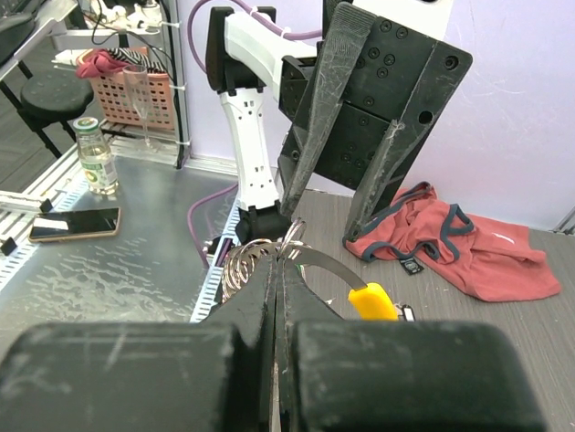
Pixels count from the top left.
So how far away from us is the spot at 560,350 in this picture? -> Approx. 644 millimetres
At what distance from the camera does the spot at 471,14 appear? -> Approx. 662 millimetres
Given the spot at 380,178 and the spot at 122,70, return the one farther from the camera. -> The spot at 122,70
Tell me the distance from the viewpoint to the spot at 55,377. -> Approx. 31 millimetres
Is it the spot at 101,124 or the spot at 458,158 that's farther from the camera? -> The spot at 101,124
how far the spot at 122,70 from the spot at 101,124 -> Approx. 220 millimetres
